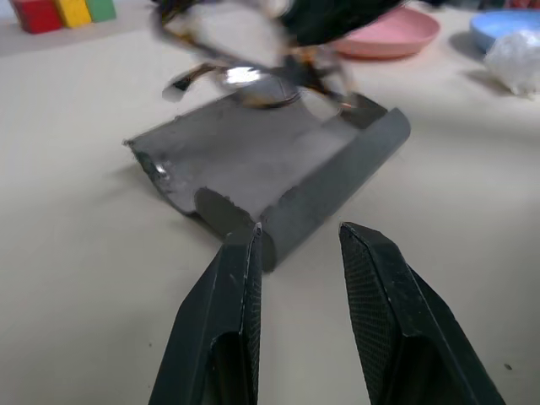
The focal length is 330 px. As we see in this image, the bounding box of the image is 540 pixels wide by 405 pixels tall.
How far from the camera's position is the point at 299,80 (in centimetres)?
16.3

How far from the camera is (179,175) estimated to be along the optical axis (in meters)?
0.208

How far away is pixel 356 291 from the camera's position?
0.083 metres

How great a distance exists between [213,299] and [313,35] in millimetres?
121

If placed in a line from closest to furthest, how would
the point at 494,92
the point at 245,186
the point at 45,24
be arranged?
the point at 245,186
the point at 494,92
the point at 45,24

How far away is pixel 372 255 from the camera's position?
75mm

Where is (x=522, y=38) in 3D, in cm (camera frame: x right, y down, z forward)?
(24.5, -16.1, 32.1)

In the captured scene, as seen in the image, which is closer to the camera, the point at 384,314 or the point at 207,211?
the point at 384,314

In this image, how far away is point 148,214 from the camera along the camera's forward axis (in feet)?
0.673

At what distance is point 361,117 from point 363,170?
6.0 centimetres

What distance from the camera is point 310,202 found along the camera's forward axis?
0.172 metres

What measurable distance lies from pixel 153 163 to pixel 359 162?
123 mm

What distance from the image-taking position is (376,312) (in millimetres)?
68

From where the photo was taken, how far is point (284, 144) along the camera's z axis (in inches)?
9.50

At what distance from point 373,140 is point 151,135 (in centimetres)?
13.8

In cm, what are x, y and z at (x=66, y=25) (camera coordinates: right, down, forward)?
(-29.3, -25.5, 47.3)

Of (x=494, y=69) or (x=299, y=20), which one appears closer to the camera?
(x=299, y=20)

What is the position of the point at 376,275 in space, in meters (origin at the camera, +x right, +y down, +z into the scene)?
(0.022, 0.015, 0.070)

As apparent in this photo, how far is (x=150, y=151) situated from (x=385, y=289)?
172 millimetres

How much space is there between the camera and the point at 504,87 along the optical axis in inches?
13.66

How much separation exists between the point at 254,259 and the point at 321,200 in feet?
0.339

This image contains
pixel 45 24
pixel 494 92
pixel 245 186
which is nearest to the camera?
pixel 245 186
